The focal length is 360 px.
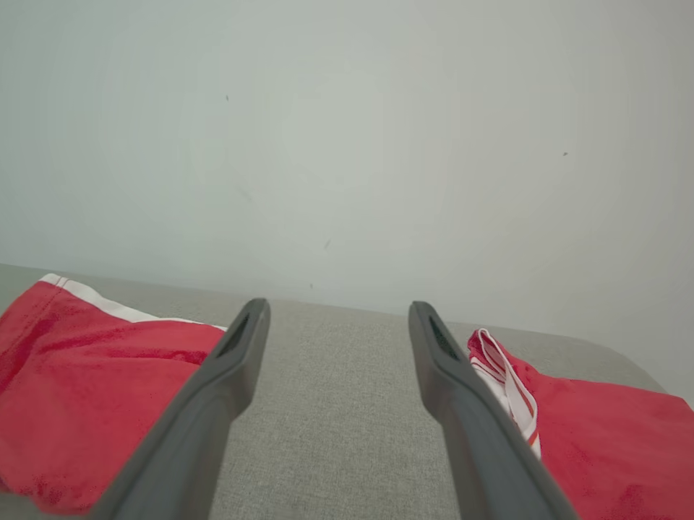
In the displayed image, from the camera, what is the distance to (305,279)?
0.698 meters

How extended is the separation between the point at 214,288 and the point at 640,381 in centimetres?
69.1

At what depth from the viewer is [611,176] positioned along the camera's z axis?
0.551 metres

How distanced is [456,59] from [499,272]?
35.5 centimetres

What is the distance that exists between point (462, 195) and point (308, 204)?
0.263 metres

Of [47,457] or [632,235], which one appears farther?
[632,235]

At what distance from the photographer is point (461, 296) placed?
0.668m

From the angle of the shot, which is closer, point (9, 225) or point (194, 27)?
point (194, 27)

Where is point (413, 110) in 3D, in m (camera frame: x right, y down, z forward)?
(0.103, -0.232, 0.554)

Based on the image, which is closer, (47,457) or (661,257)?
(47,457)

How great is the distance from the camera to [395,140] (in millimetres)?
575

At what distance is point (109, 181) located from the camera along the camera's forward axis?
675 millimetres

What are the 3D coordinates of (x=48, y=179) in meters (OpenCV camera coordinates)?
(-0.599, -0.162, 0.696)

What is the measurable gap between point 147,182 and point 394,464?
25.72 inches

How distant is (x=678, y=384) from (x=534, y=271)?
401mm

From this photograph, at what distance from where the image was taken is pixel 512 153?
0.559 meters

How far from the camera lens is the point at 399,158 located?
23.04 inches

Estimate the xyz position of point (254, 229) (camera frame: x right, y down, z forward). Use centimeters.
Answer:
(-17.5, -5.7, 66.9)

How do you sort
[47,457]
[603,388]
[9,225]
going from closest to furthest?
1. [47,457]
2. [603,388]
3. [9,225]

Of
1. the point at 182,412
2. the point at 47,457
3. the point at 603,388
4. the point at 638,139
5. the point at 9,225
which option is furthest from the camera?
the point at 9,225

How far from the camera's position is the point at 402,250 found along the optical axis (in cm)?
64.7

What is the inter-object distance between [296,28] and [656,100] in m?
0.536

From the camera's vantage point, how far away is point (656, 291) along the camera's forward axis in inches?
24.17
